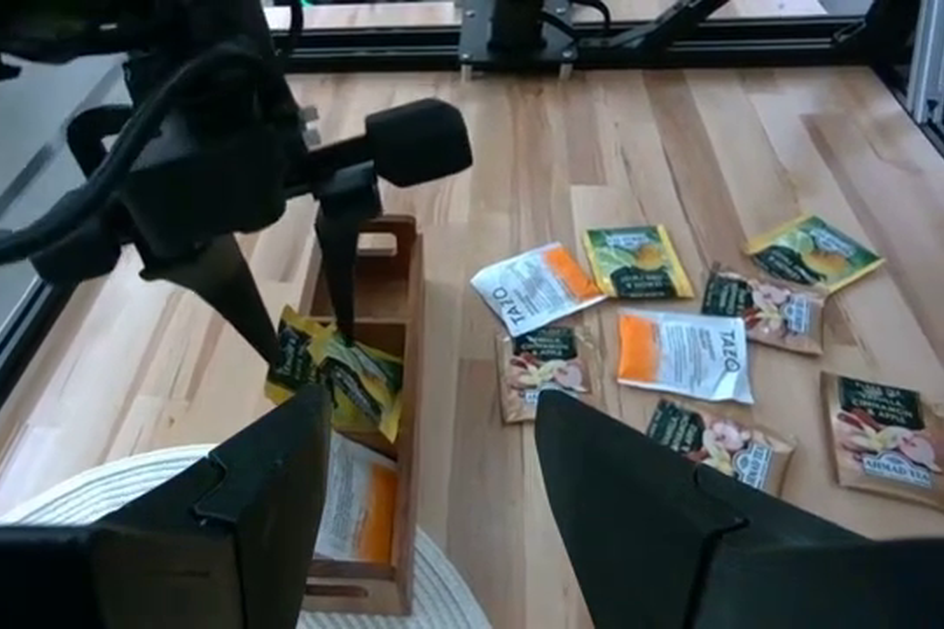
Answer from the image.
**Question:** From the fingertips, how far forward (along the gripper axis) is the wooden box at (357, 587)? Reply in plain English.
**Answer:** The forward distance from the fingertips along the gripper's pointing direction to the wooden box at (357, 587) is 10.6 centimetres.

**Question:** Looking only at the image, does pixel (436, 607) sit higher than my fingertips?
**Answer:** No.

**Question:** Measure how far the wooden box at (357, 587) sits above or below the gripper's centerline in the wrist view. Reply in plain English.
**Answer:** Aligning the fingers with the wooden box at (357, 587), as seen in the wrist camera, takes a vertical move of 15.0 centimetres down.

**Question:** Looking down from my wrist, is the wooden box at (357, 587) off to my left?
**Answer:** yes

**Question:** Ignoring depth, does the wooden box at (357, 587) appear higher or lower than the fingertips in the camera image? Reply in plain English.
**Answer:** In the camera image, the wooden box at (357, 587) appears lower than the fingertips.

